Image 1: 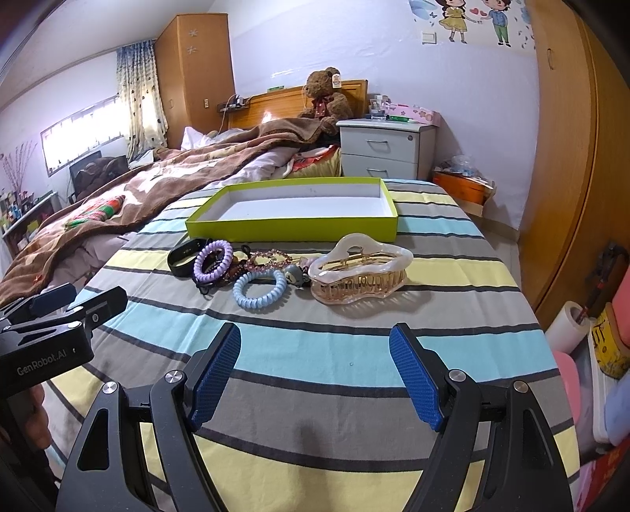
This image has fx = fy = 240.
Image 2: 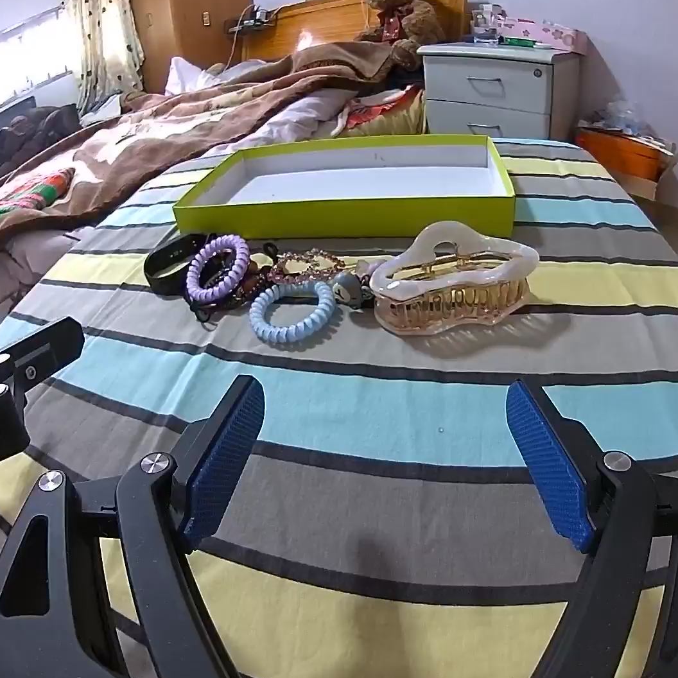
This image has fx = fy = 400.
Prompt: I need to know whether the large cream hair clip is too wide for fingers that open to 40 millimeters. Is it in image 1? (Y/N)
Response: Y

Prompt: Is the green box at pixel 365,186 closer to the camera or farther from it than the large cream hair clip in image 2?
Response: Farther

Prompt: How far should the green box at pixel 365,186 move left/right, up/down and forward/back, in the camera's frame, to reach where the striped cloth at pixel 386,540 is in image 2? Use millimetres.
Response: Right by 18 millimeters / down by 186 millimeters / back by 244 millimeters

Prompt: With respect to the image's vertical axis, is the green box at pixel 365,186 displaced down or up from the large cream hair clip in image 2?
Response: Up

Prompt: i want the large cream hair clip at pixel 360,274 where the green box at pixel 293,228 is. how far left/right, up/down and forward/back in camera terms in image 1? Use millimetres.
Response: Left by 61 millimeters / up by 50 millimeters / forward by 89 millimeters

